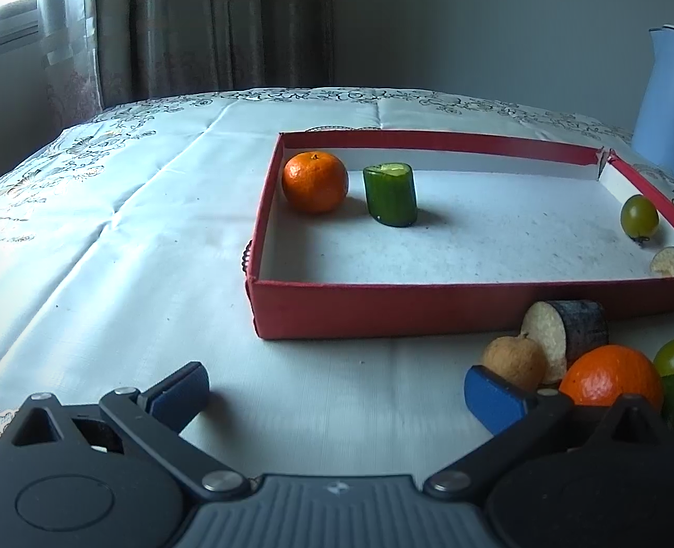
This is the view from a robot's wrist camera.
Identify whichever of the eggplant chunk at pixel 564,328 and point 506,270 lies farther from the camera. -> point 506,270
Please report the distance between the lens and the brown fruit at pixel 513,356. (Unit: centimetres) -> 13.7cm
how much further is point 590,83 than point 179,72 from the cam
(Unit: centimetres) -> 15.1cm
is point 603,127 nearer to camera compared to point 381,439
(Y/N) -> N
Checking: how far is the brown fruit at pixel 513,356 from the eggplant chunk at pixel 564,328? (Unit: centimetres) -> 2.4cm
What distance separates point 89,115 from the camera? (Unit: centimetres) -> 60.1cm
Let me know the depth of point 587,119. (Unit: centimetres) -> 56.6cm
